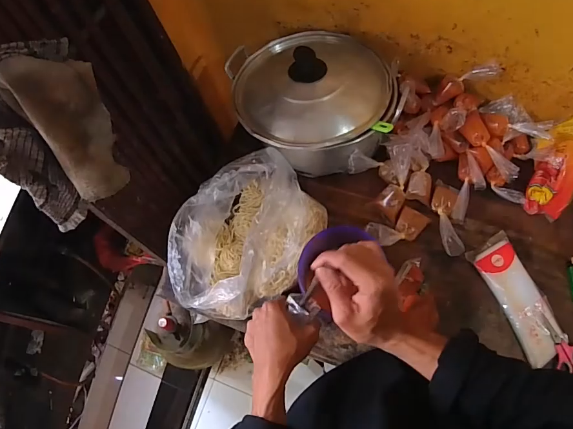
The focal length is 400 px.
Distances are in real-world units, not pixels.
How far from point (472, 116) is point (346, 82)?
237mm

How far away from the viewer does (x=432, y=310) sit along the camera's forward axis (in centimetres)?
54.3

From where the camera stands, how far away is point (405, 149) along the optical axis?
0.61 meters

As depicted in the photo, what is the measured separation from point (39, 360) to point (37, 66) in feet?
5.78

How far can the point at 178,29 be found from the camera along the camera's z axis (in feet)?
2.41

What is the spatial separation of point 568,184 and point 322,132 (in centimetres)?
43.7

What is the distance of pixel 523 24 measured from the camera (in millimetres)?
467

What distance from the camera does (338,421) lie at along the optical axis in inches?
16.10

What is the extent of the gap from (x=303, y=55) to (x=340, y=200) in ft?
0.85

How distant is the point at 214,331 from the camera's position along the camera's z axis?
1.24 meters

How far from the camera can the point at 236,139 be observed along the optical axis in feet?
3.31

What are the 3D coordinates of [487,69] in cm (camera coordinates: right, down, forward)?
(33.6, -25.5, 58.0)

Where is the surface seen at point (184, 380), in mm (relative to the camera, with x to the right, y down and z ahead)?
(-372, 594, 1321)

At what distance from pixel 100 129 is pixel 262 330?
0.32 metres

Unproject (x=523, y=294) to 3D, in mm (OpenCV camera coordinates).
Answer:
(378, 115, 543)

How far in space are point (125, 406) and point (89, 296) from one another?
0.54m

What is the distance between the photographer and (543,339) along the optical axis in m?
0.51

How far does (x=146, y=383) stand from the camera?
1.37 meters
